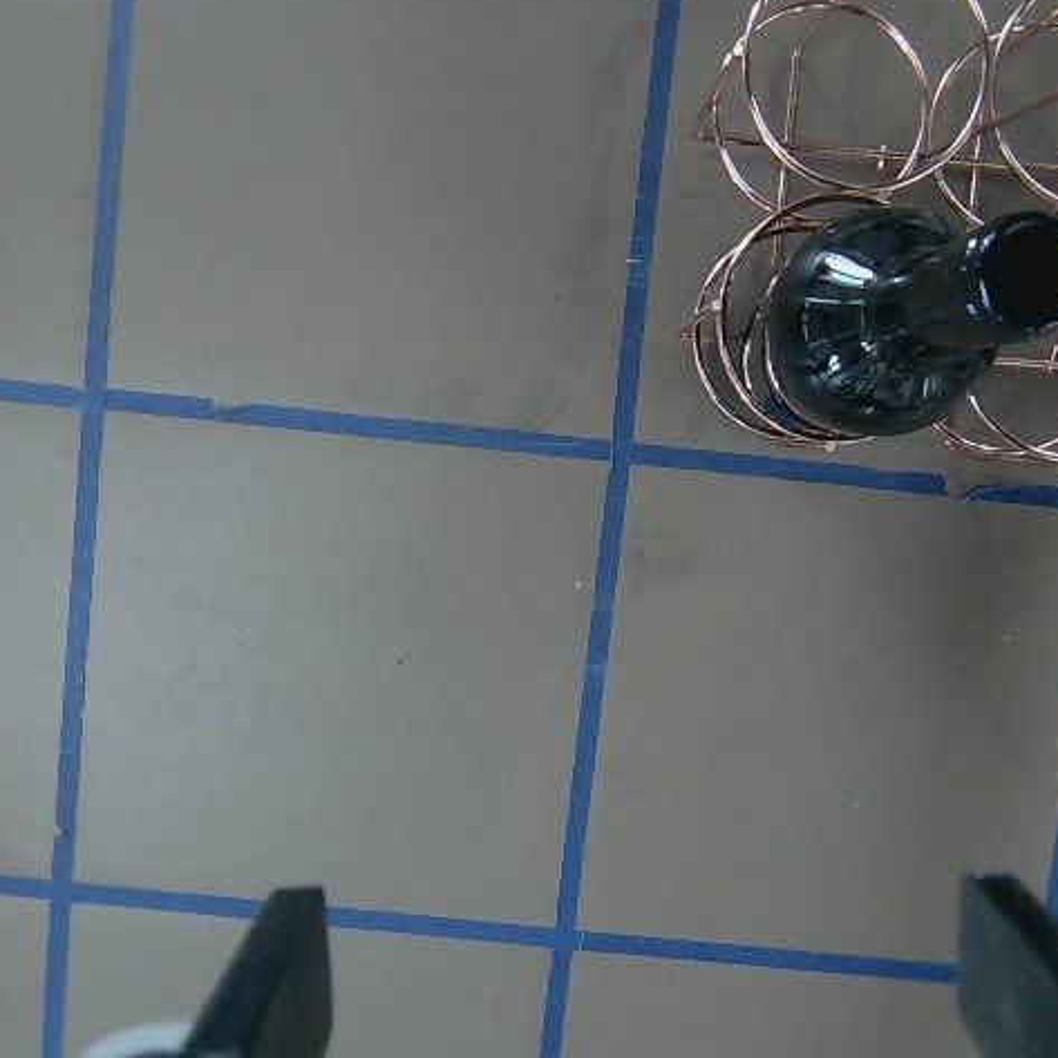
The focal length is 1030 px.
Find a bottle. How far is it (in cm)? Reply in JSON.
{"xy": [895, 307], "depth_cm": 27.8}
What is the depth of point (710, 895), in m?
0.51
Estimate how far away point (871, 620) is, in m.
0.49
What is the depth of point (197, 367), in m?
0.48
